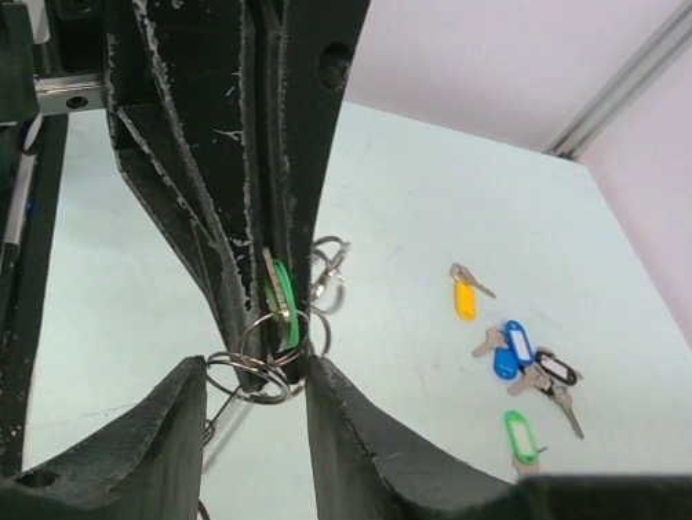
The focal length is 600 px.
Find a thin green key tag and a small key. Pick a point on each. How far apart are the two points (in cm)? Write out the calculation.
Thin green key tag: at (519, 429), depth ≈ 50.7 cm
Small key: at (495, 342), depth ≈ 55.9 cm
Gap in the image plane ≈ 7.1 cm
Depth gap = 55.9 − 50.7 = 5.2 cm
Distance = √(gap in the image plane² + depth gap²) = √(7.1² + 5.2²) = 8.8 cm
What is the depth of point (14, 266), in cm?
43.0
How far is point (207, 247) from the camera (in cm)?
15.4
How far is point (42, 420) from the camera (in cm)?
37.7
